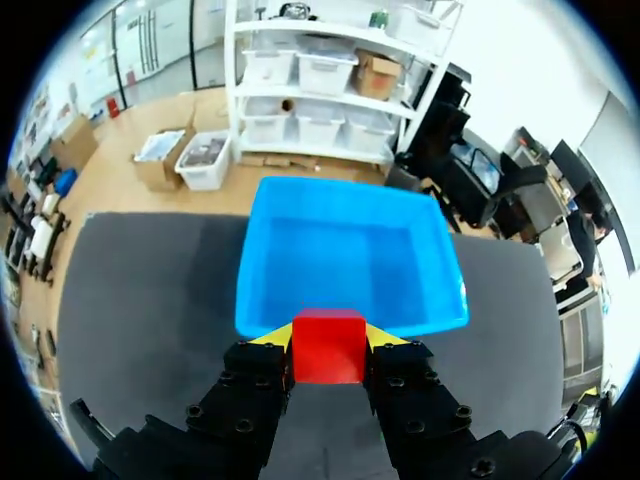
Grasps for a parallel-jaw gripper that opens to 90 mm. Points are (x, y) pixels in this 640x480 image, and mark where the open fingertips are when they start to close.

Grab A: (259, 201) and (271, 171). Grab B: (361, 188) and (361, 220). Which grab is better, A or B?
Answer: B

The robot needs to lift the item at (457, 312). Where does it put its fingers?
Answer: [[376, 356], [378, 312]]

